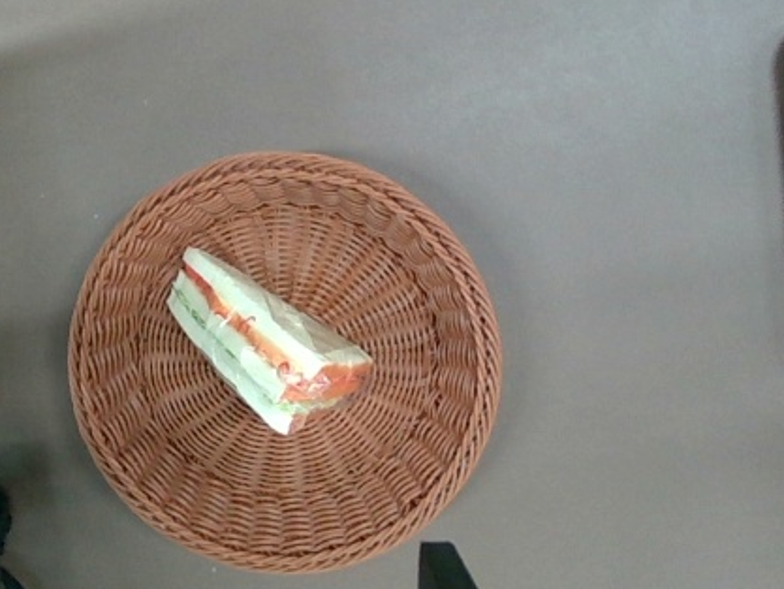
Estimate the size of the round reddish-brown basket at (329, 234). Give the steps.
Real span: about 29.1 cm
Opposite edges: (70, 362), (501, 362)
Apparent span = 501 - 70 = 431 px
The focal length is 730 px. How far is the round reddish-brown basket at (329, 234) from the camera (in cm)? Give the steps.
Distance = focal length * real span / apparent span = 730 * 29.1 / 431 = 49.3 cm
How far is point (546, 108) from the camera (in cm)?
51.5
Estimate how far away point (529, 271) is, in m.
0.531
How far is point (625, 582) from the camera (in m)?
0.559
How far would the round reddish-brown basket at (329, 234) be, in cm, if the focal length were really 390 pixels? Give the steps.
Distance = focal length * real span / apparent span = 390 * 29.1 / 431 = 26.3 cm
